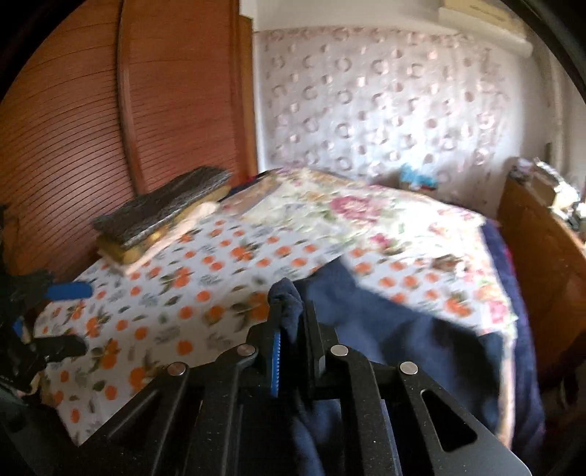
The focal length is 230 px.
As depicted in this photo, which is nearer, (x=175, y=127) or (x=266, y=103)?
(x=175, y=127)

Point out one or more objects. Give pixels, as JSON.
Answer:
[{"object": "wooden wardrobe", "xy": [73, 128]}, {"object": "navy garment", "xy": [403, 337]}]

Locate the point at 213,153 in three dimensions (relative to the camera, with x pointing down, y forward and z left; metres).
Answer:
(-0.441, 0.930, 0.371)

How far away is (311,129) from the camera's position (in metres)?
1.799

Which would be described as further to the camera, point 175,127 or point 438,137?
point 438,137

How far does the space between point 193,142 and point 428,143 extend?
165.8 cm

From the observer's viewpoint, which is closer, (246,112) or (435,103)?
(246,112)

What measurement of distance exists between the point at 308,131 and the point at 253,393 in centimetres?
207.7

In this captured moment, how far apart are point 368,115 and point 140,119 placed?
1.622 m

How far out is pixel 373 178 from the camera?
1.809m

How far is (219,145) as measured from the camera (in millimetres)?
944

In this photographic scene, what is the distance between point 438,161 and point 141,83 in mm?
1956

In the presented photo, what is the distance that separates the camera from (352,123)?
1.627 metres

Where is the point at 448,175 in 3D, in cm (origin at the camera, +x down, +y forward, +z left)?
(-61.3, 148.2, -125.7)

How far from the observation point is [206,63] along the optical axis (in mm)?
674

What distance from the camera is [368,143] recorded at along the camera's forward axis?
166.4 cm

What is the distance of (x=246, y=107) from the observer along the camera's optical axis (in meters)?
1.003

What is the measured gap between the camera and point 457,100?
3.630ft
